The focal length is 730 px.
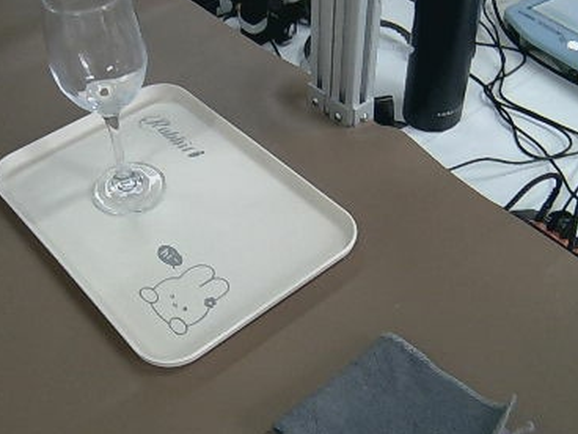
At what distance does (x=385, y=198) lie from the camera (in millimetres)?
666

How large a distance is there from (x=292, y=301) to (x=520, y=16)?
24.55 inches

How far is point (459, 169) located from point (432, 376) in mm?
365

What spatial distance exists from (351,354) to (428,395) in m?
0.064

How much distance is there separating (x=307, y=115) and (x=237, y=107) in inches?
2.90

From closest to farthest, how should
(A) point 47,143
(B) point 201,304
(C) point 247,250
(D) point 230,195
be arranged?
(B) point 201,304 → (C) point 247,250 → (D) point 230,195 → (A) point 47,143

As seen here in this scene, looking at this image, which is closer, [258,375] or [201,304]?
[258,375]

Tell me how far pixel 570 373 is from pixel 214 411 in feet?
0.859

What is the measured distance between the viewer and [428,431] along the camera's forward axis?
50.1 cm

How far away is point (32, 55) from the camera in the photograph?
2.764 feet

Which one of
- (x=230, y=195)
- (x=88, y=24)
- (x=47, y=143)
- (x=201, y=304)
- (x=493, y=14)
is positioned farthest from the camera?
(x=493, y=14)

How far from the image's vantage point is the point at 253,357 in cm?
54.6

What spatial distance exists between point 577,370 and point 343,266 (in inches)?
7.61

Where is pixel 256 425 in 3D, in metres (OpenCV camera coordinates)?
(-0.023, 0.148, 0.507)

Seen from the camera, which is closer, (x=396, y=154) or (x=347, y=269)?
(x=347, y=269)

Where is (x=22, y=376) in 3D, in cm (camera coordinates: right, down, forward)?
(-20.2, 12.1, 53.4)

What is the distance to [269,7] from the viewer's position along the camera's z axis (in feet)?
3.228

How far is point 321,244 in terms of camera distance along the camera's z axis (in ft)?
2.053

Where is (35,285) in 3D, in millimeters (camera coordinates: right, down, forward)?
(-213, 57, 597)

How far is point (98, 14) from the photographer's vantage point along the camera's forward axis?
0.527m

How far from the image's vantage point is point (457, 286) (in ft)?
1.950

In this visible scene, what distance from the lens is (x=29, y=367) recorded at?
1.771 ft

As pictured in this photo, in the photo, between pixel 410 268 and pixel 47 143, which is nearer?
pixel 410 268
